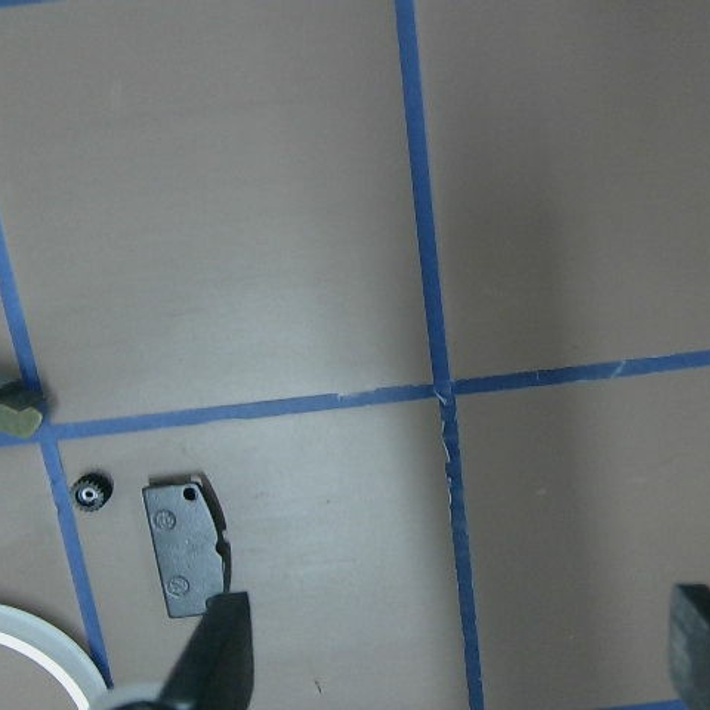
<question>How far laterally do the gripper fingers have to travel to be aligned with the small black toothed gear? Measure in centimetres. Tell me briefly.</question>
<answer>Probably 19.8 cm left.</answer>
<question>fingertips to the small black toothed gear, forward component along the tool axis only? Measure in centimetres. Tell me briefly.</question>
<answer>About 24.8 cm, forward only.</answer>
